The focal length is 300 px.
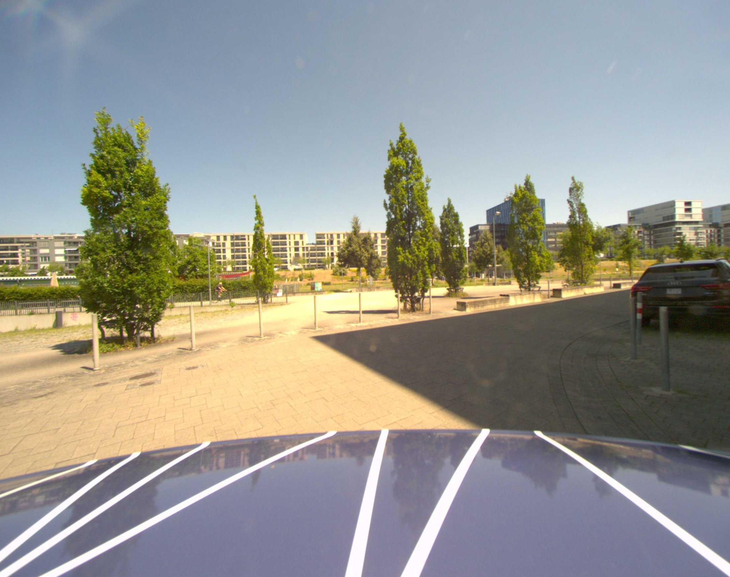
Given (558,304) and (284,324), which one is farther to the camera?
(558,304)

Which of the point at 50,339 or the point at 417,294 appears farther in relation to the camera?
the point at 50,339

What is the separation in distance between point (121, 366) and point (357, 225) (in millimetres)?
27872

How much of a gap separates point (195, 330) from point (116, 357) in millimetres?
3810

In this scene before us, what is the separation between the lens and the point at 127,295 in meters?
7.01

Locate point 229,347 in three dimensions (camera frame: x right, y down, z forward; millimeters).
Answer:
(-3260, 1435, 7603)

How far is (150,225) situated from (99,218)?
1.42m

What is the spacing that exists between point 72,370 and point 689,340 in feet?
41.3

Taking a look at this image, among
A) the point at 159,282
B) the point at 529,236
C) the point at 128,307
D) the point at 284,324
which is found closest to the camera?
the point at 128,307

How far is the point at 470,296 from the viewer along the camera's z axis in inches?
859

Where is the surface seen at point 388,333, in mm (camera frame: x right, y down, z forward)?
(721, 1255, 8305)

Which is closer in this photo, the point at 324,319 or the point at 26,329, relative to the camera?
the point at 324,319

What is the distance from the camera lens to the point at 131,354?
722 cm

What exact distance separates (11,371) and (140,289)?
2.54 metres

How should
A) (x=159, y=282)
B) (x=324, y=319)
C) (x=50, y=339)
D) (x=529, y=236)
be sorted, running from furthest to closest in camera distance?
(x=529, y=236) → (x=50, y=339) → (x=324, y=319) → (x=159, y=282)

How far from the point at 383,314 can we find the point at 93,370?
9163mm

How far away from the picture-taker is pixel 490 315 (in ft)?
36.9

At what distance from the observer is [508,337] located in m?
7.10

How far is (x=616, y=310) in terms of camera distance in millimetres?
11156

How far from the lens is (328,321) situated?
11.4m

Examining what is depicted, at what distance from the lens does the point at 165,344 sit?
8.29 metres

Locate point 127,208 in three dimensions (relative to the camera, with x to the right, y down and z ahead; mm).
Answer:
(-5507, -1876, 7366)

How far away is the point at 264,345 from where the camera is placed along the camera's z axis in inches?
300
